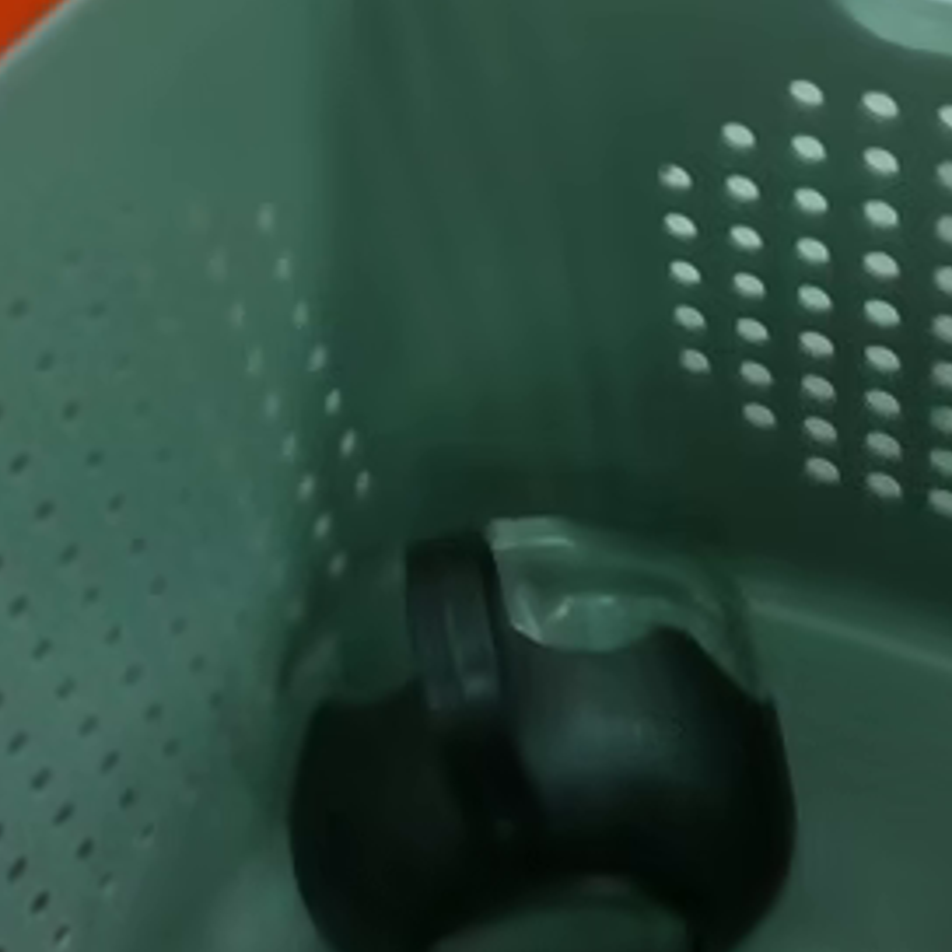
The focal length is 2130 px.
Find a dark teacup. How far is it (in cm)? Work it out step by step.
Location: (537, 785)
Opposite edges: (299, 750), (788, 778)
Apparent size = sqrt((788 - 299)^2 + (778 - 750)^2) = 490 px
True size: about 7.4 cm
Depth = focal length * true size / apparent size = 2130 * 7.4 / 490 = 32.2 cm
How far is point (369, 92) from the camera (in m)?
0.300
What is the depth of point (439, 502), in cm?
35.7
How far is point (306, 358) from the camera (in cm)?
31.9
